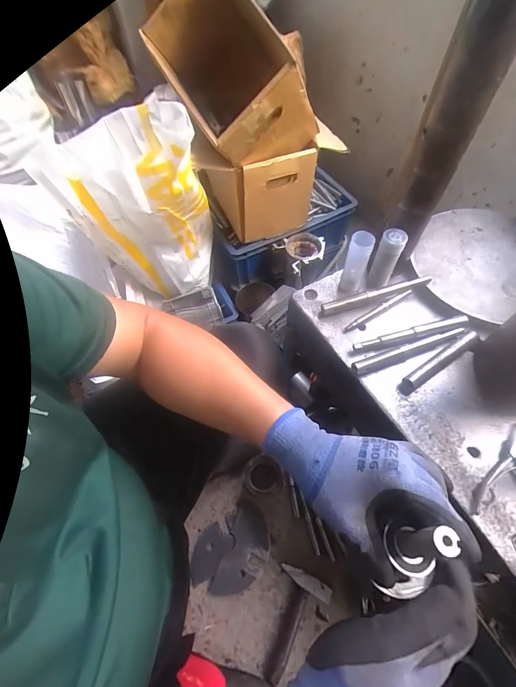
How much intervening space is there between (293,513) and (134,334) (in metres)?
0.614

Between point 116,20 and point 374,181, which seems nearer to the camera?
point 374,181

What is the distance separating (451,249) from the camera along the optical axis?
0.570 metres

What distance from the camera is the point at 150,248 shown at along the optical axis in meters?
0.739

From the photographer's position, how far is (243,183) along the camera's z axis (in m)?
0.729

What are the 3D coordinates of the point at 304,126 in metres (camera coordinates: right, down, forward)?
(0.096, -0.447, 0.664)

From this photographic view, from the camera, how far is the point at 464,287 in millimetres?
527

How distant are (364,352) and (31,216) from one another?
2.810 feet

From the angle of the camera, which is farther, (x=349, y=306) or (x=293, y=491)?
(x=293, y=491)

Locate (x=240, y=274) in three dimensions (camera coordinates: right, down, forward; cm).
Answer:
(-5.0, -19.5, 90.9)

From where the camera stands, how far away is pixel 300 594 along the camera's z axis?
0.685m

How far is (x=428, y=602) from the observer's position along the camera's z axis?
0.240 metres

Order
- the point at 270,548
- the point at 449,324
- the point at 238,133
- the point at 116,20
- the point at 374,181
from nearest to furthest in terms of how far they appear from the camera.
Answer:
the point at 449,324 → the point at 238,133 → the point at 270,548 → the point at 374,181 → the point at 116,20

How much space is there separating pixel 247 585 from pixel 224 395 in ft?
1.918

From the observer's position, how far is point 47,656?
0.223m

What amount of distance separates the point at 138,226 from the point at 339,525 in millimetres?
637

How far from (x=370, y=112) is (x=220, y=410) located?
1271 millimetres

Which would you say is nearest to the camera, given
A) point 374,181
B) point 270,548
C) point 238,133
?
point 238,133

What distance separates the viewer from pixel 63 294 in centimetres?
29.9

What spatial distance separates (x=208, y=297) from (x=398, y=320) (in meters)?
0.446

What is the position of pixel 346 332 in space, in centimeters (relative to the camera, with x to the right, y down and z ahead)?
(14.1, -1.8, 51.4)

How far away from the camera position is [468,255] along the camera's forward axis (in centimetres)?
55.9

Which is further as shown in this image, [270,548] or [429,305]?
[270,548]
